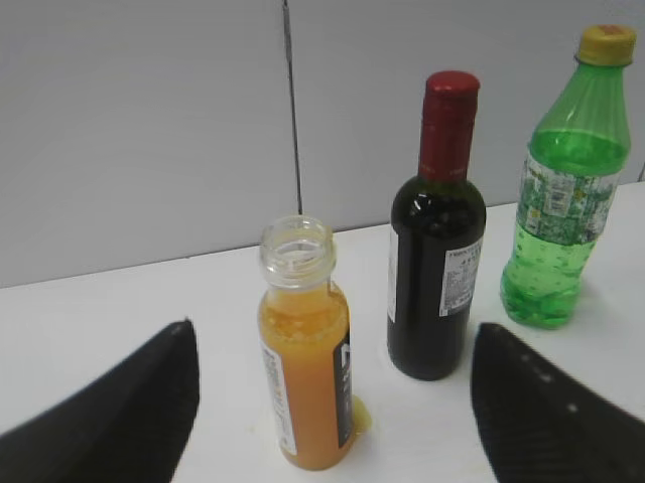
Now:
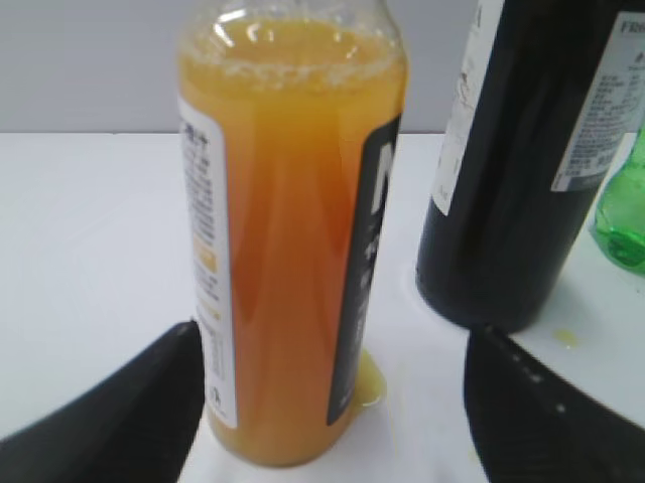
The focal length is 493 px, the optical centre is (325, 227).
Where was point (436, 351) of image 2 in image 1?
[401, 395]
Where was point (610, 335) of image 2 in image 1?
hidden
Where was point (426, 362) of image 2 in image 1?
[395, 403]
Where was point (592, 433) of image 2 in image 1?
on the gripper
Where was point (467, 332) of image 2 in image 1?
[417, 381]
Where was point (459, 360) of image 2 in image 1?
[413, 399]
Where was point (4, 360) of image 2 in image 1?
hidden
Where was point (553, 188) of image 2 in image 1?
[440, 315]
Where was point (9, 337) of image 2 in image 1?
hidden
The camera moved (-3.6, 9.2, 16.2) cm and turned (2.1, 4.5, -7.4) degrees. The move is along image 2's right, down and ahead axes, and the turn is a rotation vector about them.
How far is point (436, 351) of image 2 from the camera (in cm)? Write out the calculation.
In image 1: (401, 395)
Lens distortion: small
Corrected for the turn = (401, 395) rotated by (-2.1, -4.5, 7.4) degrees = (339, 420)
Parallax in x = 339 - 436 = -97 px
Pixels from centre = 339 - 325 = 14 px
Depth = (focal length × move right - pixels from centre × move ahead) / parallax = (493 × (-3.6) - 14 × 16.2) / (-97) = (-1774.8 - 226.8) / (-97) = -2001.6 / (-97) = 20.6 cm
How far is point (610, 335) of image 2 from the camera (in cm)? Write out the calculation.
In image 1: hidden, so can't triangulate
Depth by eye ≈ 21.6 cm
